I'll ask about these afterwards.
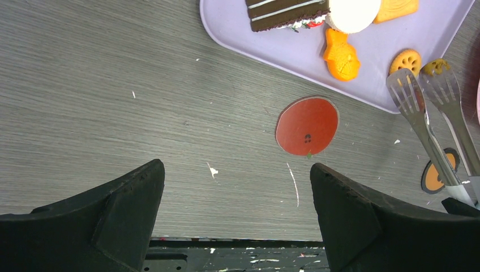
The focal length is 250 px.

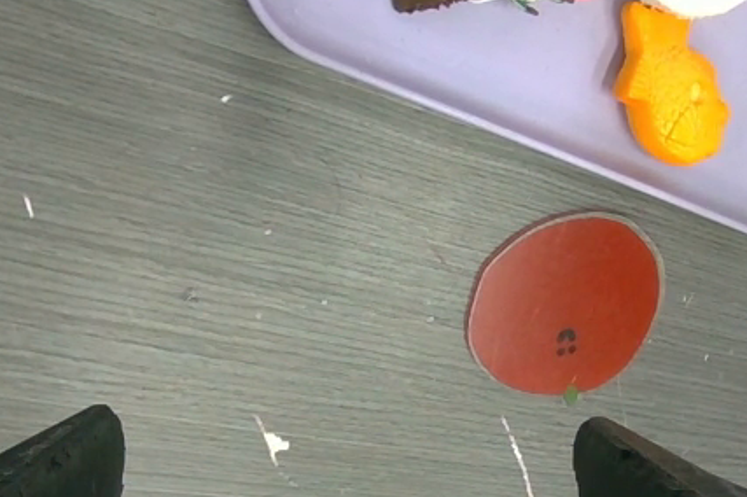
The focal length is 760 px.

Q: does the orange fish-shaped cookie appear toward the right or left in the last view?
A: right
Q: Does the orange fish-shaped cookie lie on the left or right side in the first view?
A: right
